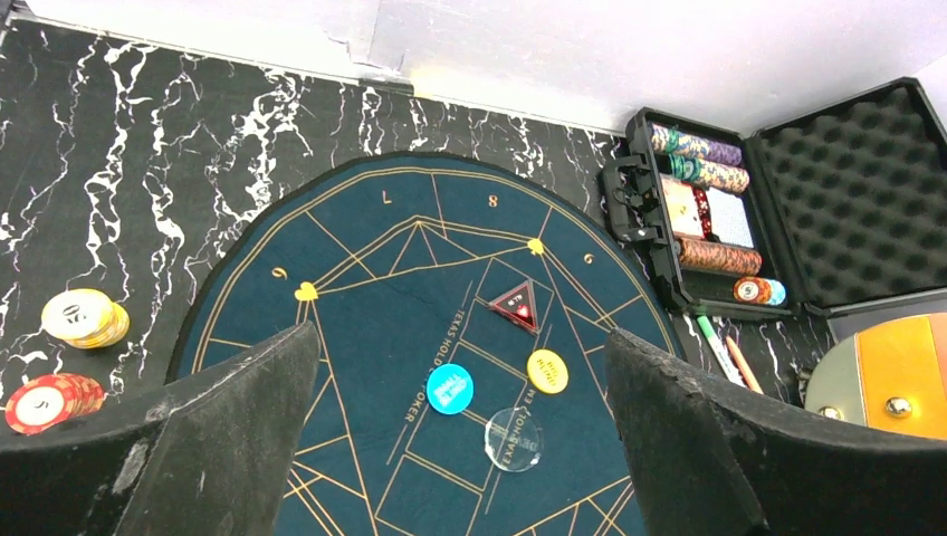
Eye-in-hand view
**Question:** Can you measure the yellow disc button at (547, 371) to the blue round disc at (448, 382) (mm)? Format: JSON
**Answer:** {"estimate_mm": 119}

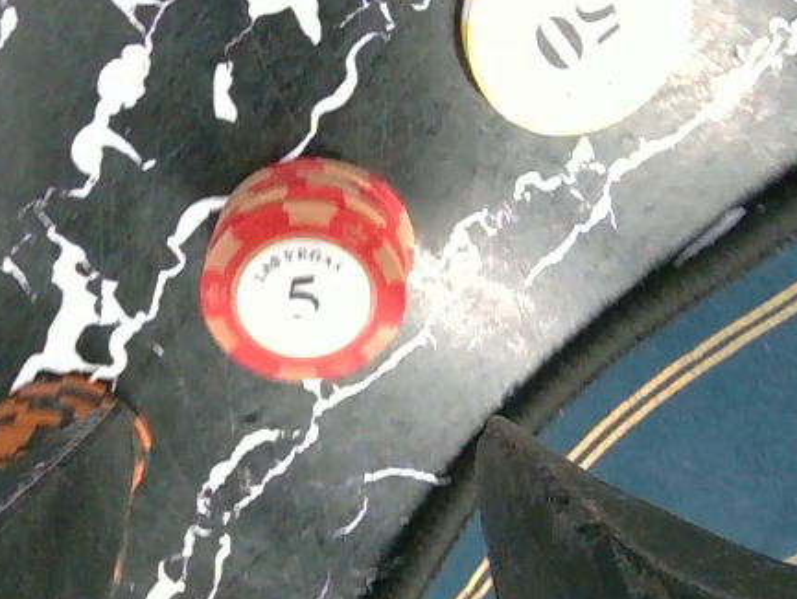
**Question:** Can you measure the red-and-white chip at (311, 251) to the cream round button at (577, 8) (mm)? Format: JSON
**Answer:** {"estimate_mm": 64}

